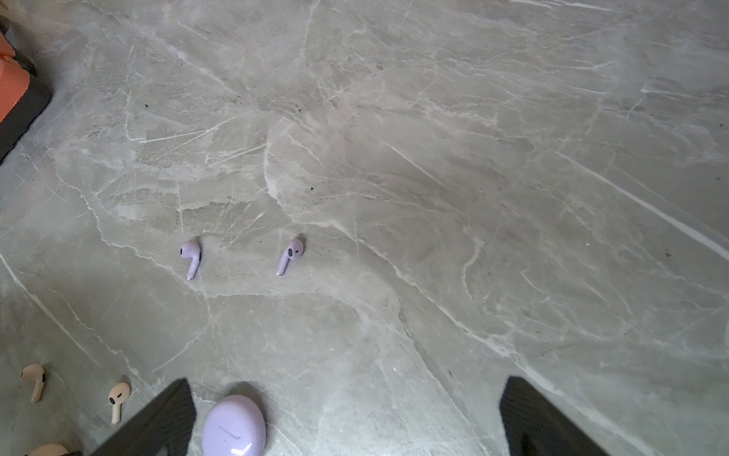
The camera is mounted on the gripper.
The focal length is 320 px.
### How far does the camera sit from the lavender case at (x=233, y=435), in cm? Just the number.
23.1

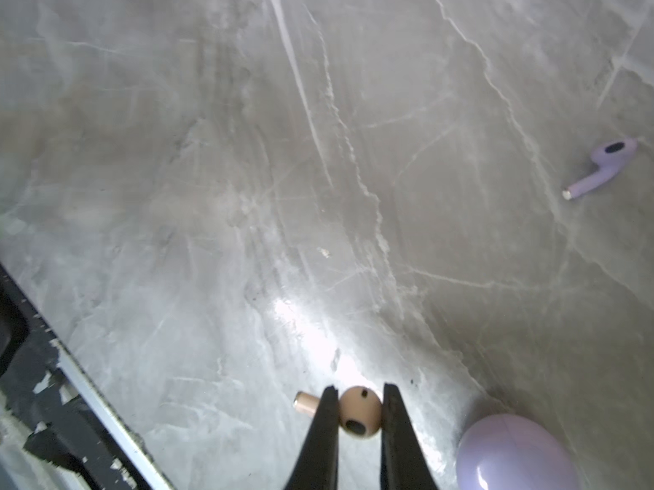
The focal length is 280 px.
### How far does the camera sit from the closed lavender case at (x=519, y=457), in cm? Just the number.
11.5

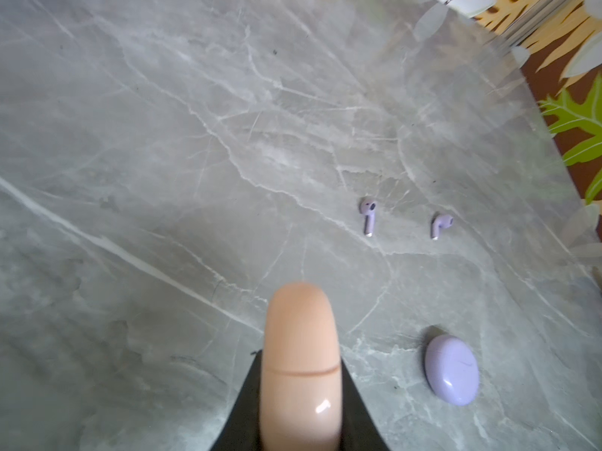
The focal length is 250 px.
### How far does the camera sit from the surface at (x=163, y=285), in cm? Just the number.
15.5

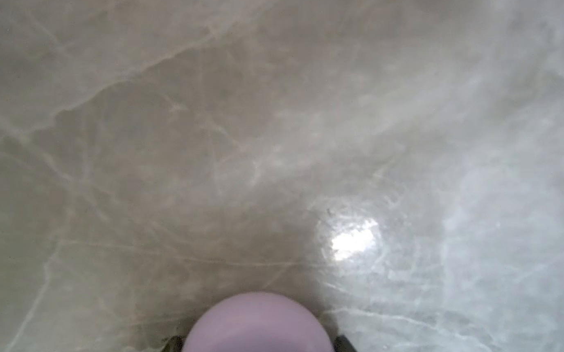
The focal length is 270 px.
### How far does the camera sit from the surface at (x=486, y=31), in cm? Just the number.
8.8

